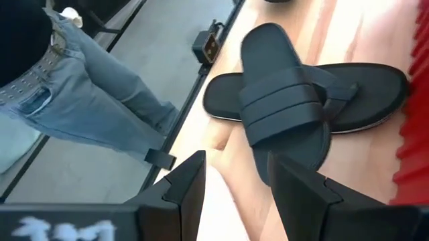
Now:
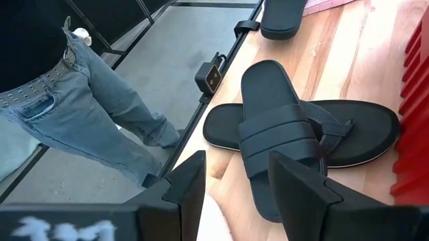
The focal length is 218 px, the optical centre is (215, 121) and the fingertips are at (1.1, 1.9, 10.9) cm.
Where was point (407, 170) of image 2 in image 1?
[414, 133]
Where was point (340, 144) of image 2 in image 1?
[346, 108]
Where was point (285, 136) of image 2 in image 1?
[287, 101]
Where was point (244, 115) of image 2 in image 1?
[244, 83]
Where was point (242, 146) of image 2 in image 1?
[243, 114]
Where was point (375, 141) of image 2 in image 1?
[382, 103]
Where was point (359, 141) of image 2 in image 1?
[366, 104]
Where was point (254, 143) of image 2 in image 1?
[256, 110]
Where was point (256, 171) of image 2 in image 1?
[258, 138]
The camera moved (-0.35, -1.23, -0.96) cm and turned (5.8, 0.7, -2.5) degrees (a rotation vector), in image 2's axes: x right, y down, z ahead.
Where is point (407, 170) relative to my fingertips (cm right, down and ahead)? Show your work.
Match in image 1: (414, 133)
Lens distortion: small
Corrected for the turn = (414, 133) rotated by (-5.8, -0.7, 2.5) degrees = (410, 164)
Parallax in y = 164 - 170 = -6 px, too small to triangulate
Depth by eye ≈ 24.9 cm
Right of the camera ≈ 22.2 cm
Down from the camera ≈ 5.7 cm
From the fingertips = (right, down, depth) - fingertips = (22.2, 5.7, 24.9) - (1.1, 1.9, 10.9) = (21.1, 3.8, 14.0) cm
Is that point where the fingertips would close? no
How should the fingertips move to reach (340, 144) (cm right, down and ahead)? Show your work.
Match in image 1: (346, 108)
Lens distortion: small
Corrected for the turn = (346, 108) rotated by (-5.8, -0.7, 2.5) degrees = (342, 136)
Parallax in y = 136 - 144 = -8 px, too small to triangulate
Depth by eye ≈ 30.1 cm
Right of the camera ≈ 17.5 cm
Down from the camera ≈ 3.2 cm
From the fingertips = (right, down, depth) - fingertips = (17.5, 3.2, 30.1) - (1.1, 1.9, 10.9) = (16.4, 1.3, 19.2) cm
Is that point where the fingertips would close? no
